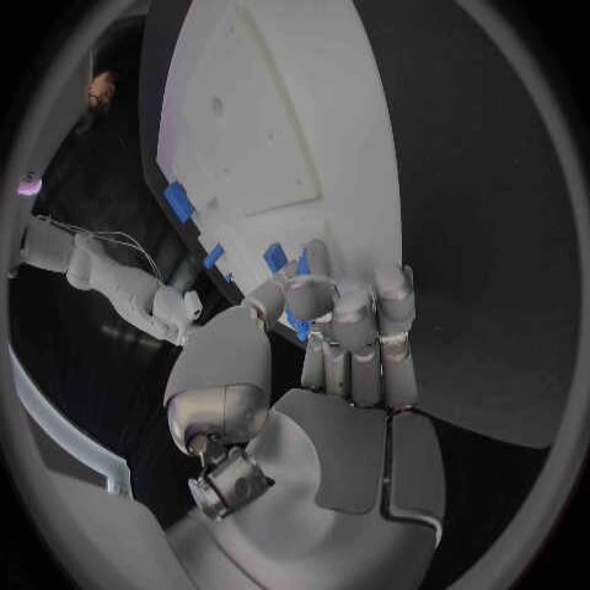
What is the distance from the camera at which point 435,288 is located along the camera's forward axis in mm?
97

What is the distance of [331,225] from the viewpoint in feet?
0.408

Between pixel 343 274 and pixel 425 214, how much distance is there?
85 millimetres

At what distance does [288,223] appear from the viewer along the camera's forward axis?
14.8 centimetres

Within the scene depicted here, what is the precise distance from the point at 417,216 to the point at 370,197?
3.0 centimetres

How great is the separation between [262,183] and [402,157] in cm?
10.4

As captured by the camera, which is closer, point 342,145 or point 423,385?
point 342,145

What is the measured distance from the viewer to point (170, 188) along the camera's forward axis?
216 mm

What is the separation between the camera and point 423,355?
0.495ft

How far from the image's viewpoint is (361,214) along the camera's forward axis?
0.337ft

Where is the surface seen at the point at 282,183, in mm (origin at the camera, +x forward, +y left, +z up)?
(114, 9, 67)

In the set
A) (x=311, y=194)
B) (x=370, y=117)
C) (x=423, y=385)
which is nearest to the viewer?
(x=370, y=117)

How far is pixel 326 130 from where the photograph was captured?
0.078m

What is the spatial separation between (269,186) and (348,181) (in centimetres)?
6.3

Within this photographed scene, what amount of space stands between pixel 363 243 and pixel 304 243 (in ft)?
0.176

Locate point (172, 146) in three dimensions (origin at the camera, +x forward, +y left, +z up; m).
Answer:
(0.166, 0.176, 0.173)

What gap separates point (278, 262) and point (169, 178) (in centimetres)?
30.6

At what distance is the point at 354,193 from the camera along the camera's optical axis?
96 millimetres

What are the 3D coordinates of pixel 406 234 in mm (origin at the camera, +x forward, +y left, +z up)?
(91, -71, 32)

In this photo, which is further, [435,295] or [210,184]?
[210,184]

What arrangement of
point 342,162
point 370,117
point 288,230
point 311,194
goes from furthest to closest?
point 288,230 → point 311,194 → point 342,162 → point 370,117

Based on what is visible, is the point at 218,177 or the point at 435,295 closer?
the point at 435,295

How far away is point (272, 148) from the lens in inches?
3.80
